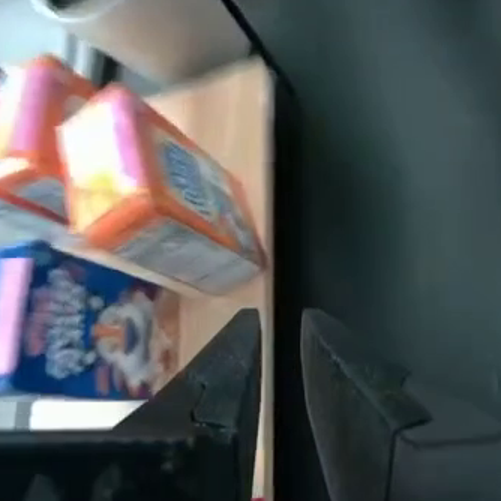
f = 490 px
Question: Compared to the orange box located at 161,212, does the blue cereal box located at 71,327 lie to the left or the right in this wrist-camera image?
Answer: left

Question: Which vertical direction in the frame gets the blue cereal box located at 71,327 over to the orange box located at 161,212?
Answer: up

